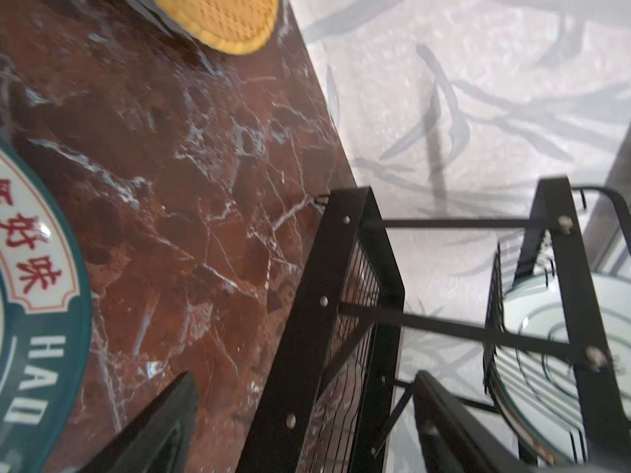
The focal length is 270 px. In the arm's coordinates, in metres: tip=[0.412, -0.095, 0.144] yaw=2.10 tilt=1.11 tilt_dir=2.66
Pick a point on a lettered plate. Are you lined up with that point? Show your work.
Lettered plate: at (7, 280)
Going straight down, the gripper lands at: (121, 329)
Gap right in the image ≈ -0.051 m
Gap up in the image ≈ 0.034 m
Image right, in the arm's axes = (cos(yaw), sin(yaw)) = (cos(2.10), sin(2.10)) = (-0.505, 0.863)
Image up, in the arm's axes = (-sin(yaw), cos(yaw)) = (-0.863, -0.505)
Move = gap right · image right + gap up · image up = -0.051 · (-0.505, 0.863) + 0.034 · (-0.863, -0.505) = (-0.004, -0.061) m
Target = tip + move = (0.412, -0.095) + (-0.004, -0.061) = (0.408, -0.156) m
Length of the move = √((-0.004)² + (-0.061)²) = 0.061 m
Lined up (within 0.02 m)? 0.061 ≥ 0.02, so no
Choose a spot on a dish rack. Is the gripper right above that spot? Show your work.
Dish rack: at (325, 418)
Going straight down, the gripper lands at: (121, 329)
Gap right in the image ≈ 0.269 m
Gap up in the image ≈ -0.188 m
Image right, in the arm's axes = (cos(yaw), sin(yaw)) = (cos(2.10), sin(2.10)) = (-0.505, 0.863)
Image up, in the arm's axes = (-sin(yaw), cos(yaw)) = (-0.863, -0.505)
Move = gap right · image right + gap up · image up = 0.269 · (-0.505, 0.863) + (-0.188) · (-0.863, -0.505) = (0.026, 0.327) m
Target = tip + move = (0.412, -0.095) + (0.026, 0.327) = (0.438, 0.232) m
Length of the move = √(0.026² + 0.327²) = 0.328 m
Lined up (within 0.02 m)? 0.328 ≥ 0.02, so no
